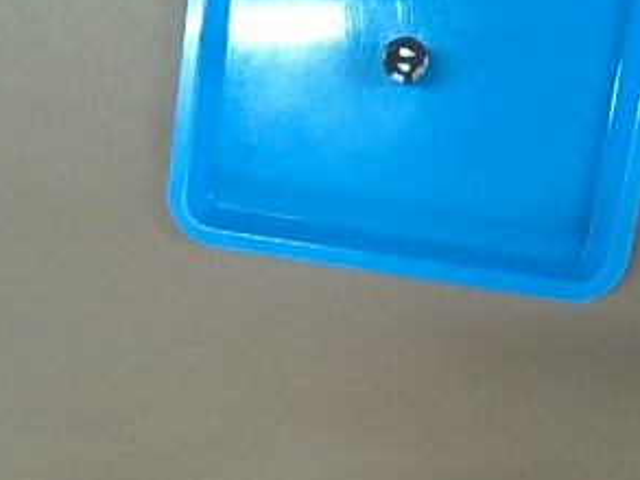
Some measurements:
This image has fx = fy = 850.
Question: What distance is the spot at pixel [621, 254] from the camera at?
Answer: It's roughly 58.7 cm from the lens.

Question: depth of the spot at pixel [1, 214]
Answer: Its depth is about 66.2 cm.

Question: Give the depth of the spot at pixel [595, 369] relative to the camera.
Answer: I'd estimate 63.2 cm.

